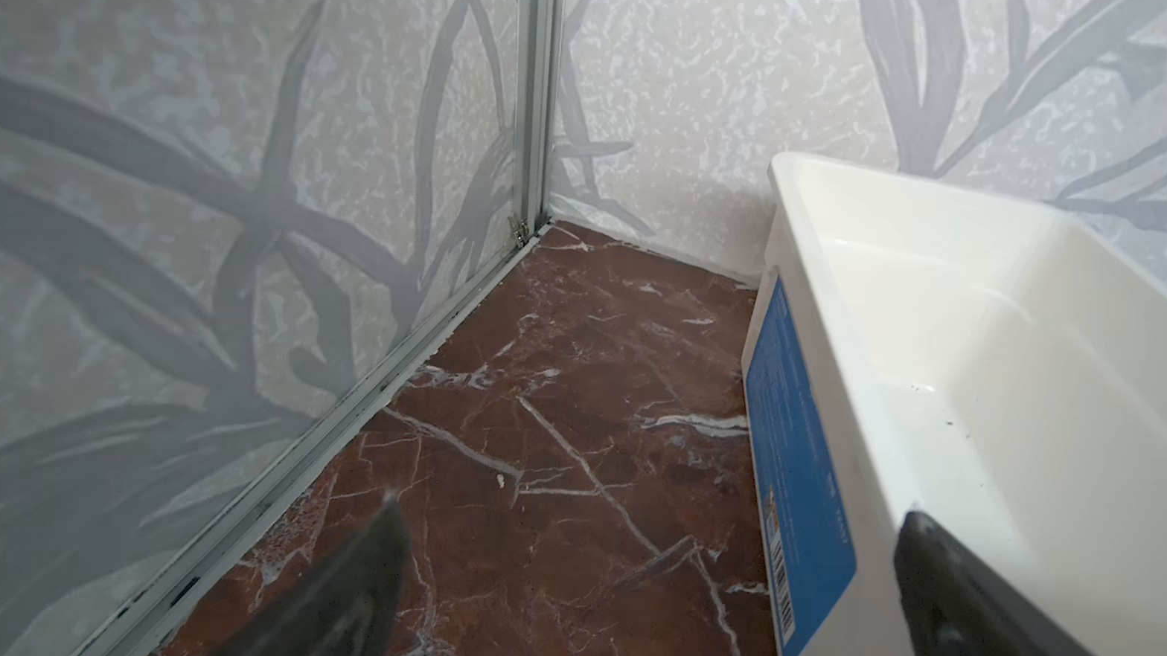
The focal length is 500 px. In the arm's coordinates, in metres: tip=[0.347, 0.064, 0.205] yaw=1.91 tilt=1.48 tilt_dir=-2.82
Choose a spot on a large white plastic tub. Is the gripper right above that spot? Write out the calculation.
Large white plastic tub: pixel (1034, 402)
Going straight down, the gripper lands: below the image
Offset right in the image ≈ 0.306 m
Offset up in the image ≈ 0.194 m
Image right, in the arm's axes = (cos(yaw), sin(yaw)) = (cos(1.91), sin(1.91)) = (-0.333, 0.943)
Image up, in the arm's axes = (-sin(yaw), cos(yaw)) = (-0.943, -0.333)
Move = offset right * image right + offset up * image up = 0.306 * (-0.333, 0.943) + 0.194 * (-0.943, -0.333) = (-0.285, 0.224) m
Target = tip + move = (0.347, 0.064) + (-0.285, 0.224) = (0.062, 0.288) m
Distance to move = sqrt((-0.285)^2 + 0.224^2) = 0.362 m
Lined up (within 0.02 m)? 0.362 >= 0.02, so no
